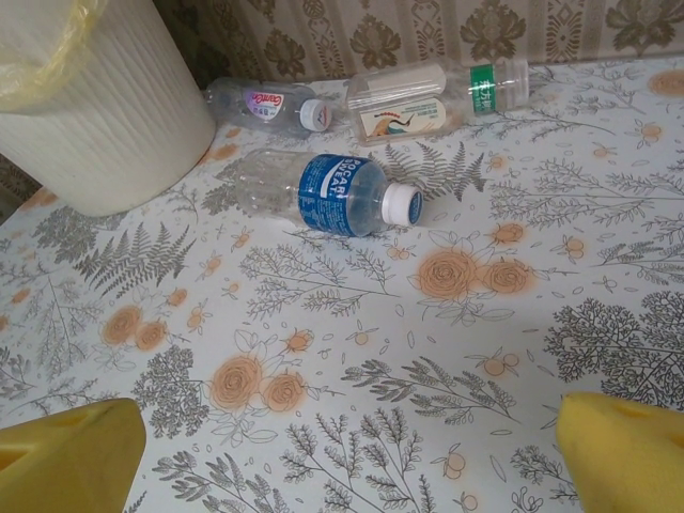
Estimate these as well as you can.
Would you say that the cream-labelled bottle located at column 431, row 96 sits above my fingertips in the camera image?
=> yes
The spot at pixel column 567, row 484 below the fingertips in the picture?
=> yes
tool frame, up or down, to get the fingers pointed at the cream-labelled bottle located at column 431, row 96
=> up
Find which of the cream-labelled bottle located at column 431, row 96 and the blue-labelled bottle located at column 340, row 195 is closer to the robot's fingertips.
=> the blue-labelled bottle
